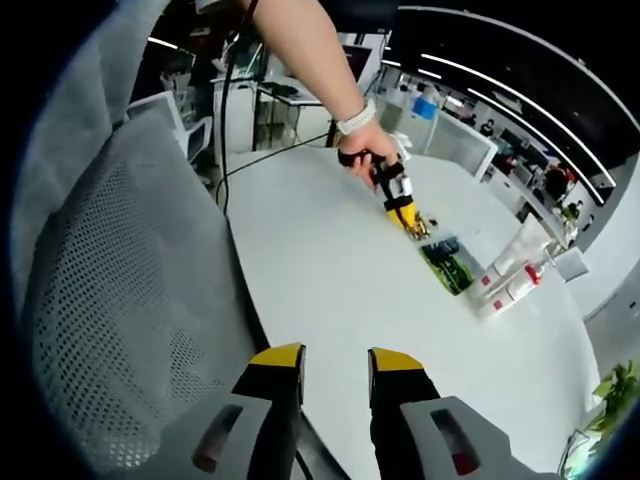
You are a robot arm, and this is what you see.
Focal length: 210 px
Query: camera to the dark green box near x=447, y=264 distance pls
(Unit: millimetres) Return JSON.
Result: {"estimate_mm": 360}
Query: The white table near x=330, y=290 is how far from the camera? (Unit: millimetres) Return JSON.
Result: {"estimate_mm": 275}
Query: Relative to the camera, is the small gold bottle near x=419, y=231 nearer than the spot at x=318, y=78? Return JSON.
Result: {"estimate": false}
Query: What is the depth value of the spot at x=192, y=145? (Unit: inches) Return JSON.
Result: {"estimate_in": 44.9}
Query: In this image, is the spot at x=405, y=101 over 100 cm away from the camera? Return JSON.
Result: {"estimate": true}
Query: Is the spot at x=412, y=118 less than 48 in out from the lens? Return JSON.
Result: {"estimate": false}
